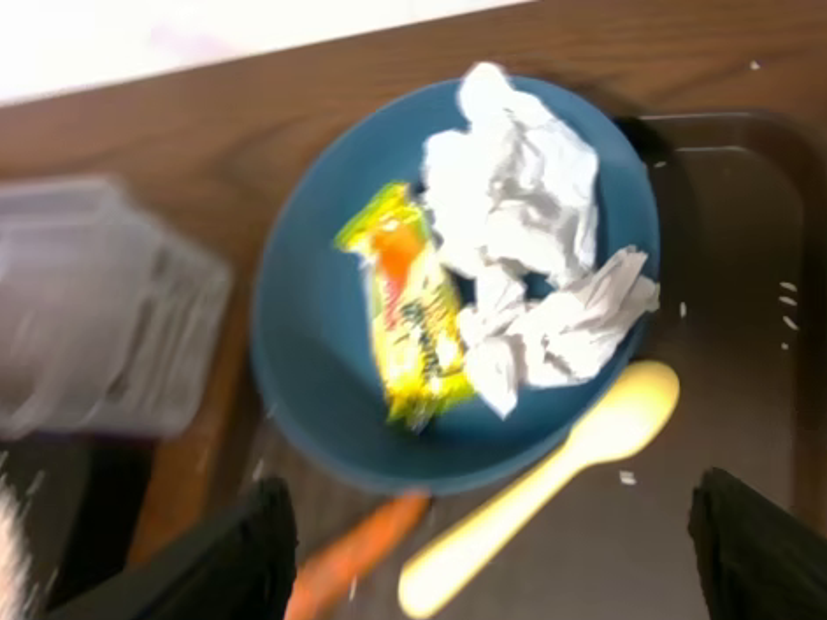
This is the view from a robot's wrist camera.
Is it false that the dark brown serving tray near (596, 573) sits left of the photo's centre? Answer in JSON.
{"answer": "yes"}

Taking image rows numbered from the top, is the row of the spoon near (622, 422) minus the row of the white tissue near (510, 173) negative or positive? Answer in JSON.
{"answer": "positive"}

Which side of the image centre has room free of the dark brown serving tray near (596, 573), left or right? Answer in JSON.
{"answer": "left"}

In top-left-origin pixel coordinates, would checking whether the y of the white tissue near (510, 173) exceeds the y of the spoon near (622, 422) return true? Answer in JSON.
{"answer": "no"}

